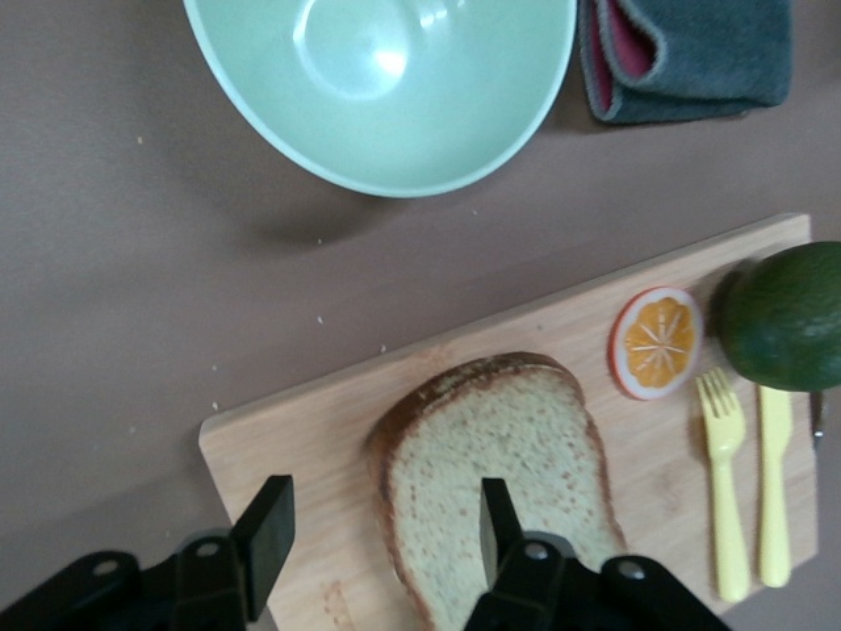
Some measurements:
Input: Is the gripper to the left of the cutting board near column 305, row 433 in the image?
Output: nope
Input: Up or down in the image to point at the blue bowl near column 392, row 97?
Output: up
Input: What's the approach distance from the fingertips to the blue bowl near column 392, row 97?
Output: 0.051 m
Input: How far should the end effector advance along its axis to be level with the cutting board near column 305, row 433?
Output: 0.048 m
